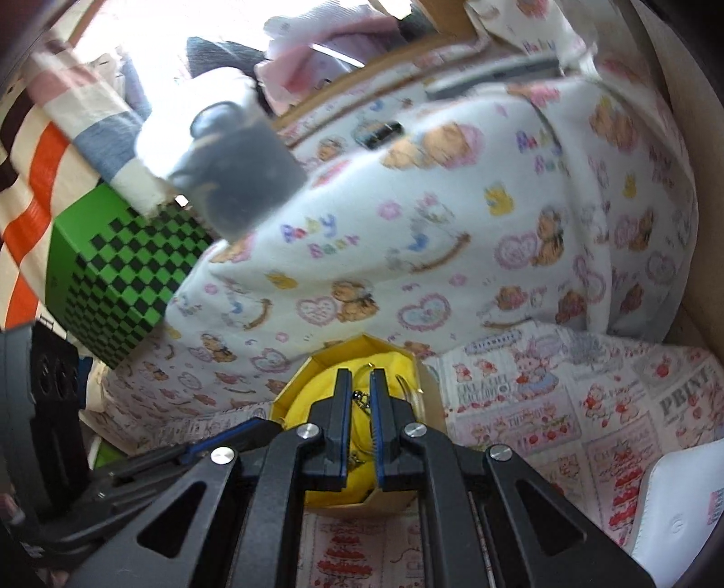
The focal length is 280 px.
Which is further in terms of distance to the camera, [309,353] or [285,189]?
[309,353]

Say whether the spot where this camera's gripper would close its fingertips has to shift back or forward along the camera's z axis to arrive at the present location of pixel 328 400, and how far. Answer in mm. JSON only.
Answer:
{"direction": "back", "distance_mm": 31}

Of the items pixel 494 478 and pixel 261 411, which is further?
pixel 261 411

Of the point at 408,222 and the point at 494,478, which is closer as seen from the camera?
the point at 494,478

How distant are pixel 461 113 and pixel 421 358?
16.4cm

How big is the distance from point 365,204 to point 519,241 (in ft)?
0.285

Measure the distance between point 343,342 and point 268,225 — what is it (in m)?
0.098

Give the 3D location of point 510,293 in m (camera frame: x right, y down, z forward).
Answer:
(0.098, -0.008, 0.162)

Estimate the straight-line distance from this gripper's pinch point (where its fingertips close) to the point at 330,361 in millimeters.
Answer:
84

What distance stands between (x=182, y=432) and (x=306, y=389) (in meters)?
0.273

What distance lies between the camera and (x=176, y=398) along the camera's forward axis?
29.1 centimetres

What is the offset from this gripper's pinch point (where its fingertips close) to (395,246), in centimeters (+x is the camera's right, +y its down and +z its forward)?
(1.7, -6.7, 1.0)

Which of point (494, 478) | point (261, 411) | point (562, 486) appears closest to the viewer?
point (494, 478)

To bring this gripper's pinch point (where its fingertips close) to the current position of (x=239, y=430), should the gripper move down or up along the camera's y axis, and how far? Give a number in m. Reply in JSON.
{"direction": "down", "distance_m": 0.032}

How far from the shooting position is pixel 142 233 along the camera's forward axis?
183 millimetres

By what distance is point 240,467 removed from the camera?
0.064 meters

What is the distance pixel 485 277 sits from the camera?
0.506 ft

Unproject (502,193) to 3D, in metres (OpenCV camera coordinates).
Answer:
(0.071, -0.056, 0.117)

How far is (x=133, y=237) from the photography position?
17.3cm

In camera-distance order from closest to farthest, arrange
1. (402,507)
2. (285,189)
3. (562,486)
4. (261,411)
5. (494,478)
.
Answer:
(494,478) < (562,486) < (402,507) < (285,189) < (261,411)

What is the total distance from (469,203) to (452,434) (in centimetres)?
12.8

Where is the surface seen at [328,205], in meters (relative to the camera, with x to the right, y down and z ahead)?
(-0.016, -0.049, 0.130)

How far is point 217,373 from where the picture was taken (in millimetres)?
243

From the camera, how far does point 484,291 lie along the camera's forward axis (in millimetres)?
163

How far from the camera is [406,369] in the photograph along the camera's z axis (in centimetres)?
15.8

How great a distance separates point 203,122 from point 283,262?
9.8cm

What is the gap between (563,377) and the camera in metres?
0.133
